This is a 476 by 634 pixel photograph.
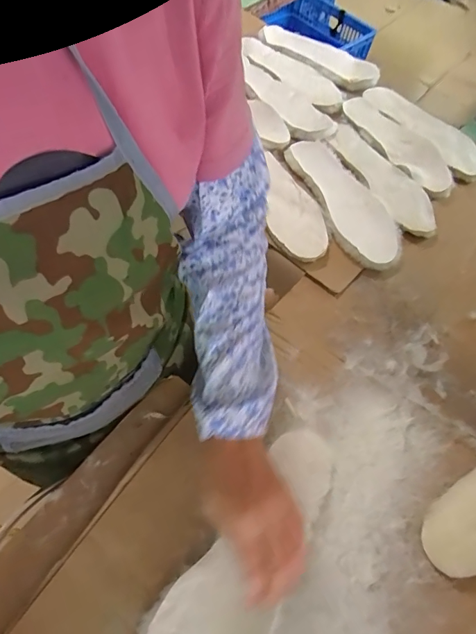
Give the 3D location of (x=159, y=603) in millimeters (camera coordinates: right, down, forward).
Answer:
(-71, 262, 370)

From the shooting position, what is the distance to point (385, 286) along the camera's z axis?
629mm

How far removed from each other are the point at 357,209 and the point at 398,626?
1.825 feet

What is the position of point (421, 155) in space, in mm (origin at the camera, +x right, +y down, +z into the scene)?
(339, -300, 749)

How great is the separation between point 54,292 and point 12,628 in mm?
349

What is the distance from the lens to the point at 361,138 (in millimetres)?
768

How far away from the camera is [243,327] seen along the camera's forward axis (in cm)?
37.0

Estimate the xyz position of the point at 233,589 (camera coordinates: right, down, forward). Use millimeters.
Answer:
(-4, 248, 368)

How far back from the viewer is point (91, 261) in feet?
0.799

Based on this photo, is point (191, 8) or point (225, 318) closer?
point (191, 8)

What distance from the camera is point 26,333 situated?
235mm

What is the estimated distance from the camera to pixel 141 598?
38.6 cm

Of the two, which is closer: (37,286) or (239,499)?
(37,286)

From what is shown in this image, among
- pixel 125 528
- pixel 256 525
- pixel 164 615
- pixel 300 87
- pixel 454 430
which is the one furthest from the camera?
pixel 300 87

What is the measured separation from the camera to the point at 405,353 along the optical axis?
0.566 metres

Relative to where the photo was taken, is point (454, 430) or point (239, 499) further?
point (454, 430)

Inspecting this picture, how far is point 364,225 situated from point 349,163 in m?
0.144

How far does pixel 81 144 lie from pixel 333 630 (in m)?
0.459

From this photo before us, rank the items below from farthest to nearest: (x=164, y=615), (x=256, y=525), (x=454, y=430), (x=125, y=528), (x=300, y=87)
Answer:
(x=300, y=87) > (x=454, y=430) > (x=125, y=528) > (x=164, y=615) > (x=256, y=525)

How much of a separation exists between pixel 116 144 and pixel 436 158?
707 mm

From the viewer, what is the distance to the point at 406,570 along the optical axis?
0.414 meters

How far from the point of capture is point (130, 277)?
0.264 metres

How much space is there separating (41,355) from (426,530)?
16.50 inches
